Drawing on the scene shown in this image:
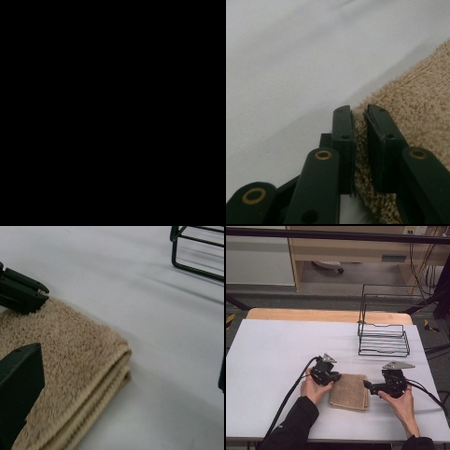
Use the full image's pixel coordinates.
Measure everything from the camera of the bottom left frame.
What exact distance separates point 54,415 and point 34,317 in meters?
0.091

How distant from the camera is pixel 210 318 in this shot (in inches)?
6.53

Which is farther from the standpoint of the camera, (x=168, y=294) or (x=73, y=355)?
(x=168, y=294)

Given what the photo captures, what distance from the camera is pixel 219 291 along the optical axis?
179 mm

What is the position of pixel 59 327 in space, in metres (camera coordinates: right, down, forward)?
(-0.042, -0.009, 0.161)

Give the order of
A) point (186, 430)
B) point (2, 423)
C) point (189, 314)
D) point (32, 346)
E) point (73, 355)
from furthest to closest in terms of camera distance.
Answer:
1. point (189, 314)
2. point (73, 355)
3. point (186, 430)
4. point (32, 346)
5. point (2, 423)

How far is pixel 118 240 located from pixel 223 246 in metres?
0.116

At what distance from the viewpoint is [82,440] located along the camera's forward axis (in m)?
0.130

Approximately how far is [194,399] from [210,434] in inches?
0.87

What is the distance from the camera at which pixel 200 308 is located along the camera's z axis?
0.566 feet

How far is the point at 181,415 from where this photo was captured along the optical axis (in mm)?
129

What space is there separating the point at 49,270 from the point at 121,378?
16.2 centimetres

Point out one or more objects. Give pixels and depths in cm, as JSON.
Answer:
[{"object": "towel", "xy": [68, 342], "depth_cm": 15.1}]

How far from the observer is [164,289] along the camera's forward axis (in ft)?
0.622

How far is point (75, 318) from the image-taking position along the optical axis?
163 mm

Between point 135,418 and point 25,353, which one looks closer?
point 25,353

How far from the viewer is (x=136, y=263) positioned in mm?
216

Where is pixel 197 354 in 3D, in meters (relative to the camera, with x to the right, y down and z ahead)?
(0.063, 0.012, 0.150)
